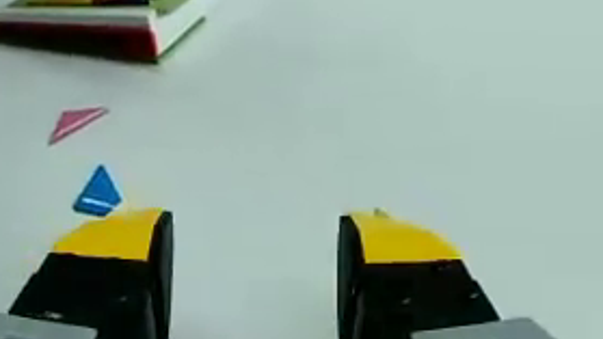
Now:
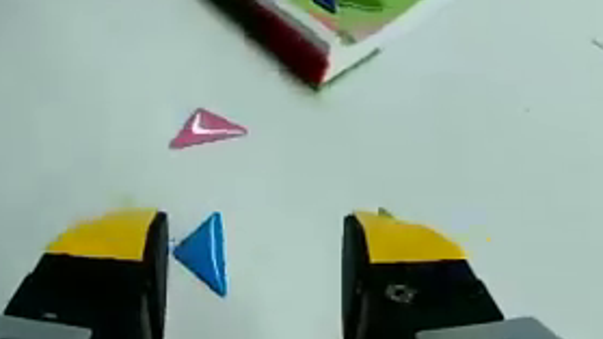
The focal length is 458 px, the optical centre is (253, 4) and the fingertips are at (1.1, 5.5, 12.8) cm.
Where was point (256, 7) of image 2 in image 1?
[85, 28]
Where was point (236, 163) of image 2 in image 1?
[108, 134]
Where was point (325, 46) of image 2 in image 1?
[145, 21]
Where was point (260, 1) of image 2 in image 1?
[87, 22]
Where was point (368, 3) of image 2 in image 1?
out of view
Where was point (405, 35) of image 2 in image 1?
out of view
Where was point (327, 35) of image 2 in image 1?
[143, 12]
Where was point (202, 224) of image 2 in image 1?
[92, 178]
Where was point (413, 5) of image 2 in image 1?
out of view
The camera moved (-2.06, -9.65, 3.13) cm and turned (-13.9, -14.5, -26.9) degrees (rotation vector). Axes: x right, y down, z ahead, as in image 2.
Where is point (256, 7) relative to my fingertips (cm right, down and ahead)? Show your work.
Same point in image 1: (85, 28)
Lens distortion: small
Without the rotation = (85, 28) rotated by (13.9, 14.5, 26.9) degrees = (233, -130)
Disparity in y = -130 − 7 = -137 px
Pixels from centre = -130 − 4 = -134 px
Depth = (focal length × move down − pixels from centre × move ahead) / disparity = (458 × (-9.65) − (-134) × 3.13) / (-137) = (-4419.7 − (-419.42)) / (-137) = -4000.28 / (-137) = 29.2 cm
Right of the camera = (x − centre x) × depth / focal length = (256 − 253) × 29.2 / 458 = 0.2 cm
Down from the camera = (y − centre y) × depth / focal length = (7 − 4) × 29.2 / 458 = 0.2 cm
Offset = (right, down, depth) − fingertips = (0.2, 0.2, 29.2) − (1.1, 5.5, 12.8) = (-0.9, -5.3, 16.4) cm
Between the fingers? no
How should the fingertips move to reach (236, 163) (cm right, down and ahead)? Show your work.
Same point in image 1: (108, 134)
Lens distortion: noticeable, but triangulation still works here
Without the rotation = (108, 134) rotated by (13.9, 14.5, 26.9) degrees = (212, -28)
Disparity in y = -28 − 163 = -191 px
Pixels from centre = -28 − 4 = -32 px
Depth = (focal length × move down − pixels from centre × move ahead) / disparity = (458 × (-9.65) − (-32) × 3.13) / (-191) = (-4419.7 − (-100.16)) / (-191) = -4319.54 / (-191) = 22.6 cm
Right of the camera ≈ -0.9 cm
Down from the camera ≈ 8.2 cm
Offset = (right, down, depth) − fingertips = (-0.9, 8.2, 22.6) − (1.1, 5.5, 12.8) = (-2.0, 2.7, 9.8) cm
Between the fingers? no
